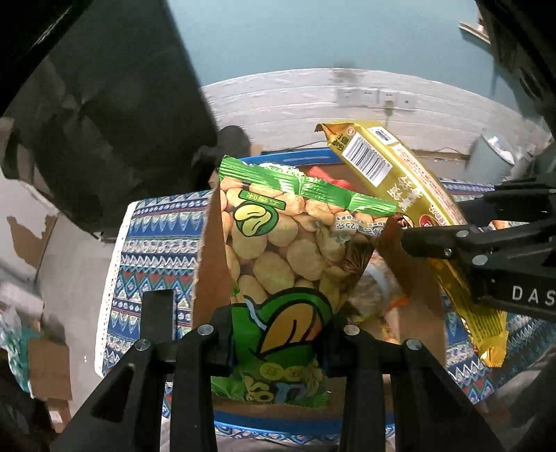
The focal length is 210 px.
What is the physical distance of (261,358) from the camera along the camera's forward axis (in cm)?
7.3

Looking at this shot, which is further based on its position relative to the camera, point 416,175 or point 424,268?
point 424,268

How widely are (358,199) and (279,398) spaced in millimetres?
99

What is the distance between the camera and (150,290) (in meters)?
0.328

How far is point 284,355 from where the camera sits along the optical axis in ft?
0.240

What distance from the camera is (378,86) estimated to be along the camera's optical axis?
59.3 cm

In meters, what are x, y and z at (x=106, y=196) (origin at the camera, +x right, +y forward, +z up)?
(-0.453, 0.427, 0.099)

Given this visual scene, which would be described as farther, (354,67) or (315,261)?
(354,67)

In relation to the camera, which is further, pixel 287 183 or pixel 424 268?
pixel 424 268

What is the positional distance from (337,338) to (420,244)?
7.8 centimetres

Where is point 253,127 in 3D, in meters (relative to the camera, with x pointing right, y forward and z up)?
(-0.100, 0.823, 0.455)

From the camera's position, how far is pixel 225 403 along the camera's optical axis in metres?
0.170

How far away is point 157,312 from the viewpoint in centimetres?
30.4

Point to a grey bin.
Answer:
(493,156)

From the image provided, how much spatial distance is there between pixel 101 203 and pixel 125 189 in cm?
10.4

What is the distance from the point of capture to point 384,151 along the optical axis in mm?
115

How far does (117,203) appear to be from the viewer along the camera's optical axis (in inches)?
17.99

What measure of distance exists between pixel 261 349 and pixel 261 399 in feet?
0.101

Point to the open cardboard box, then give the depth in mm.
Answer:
[209, 243], 225 mm
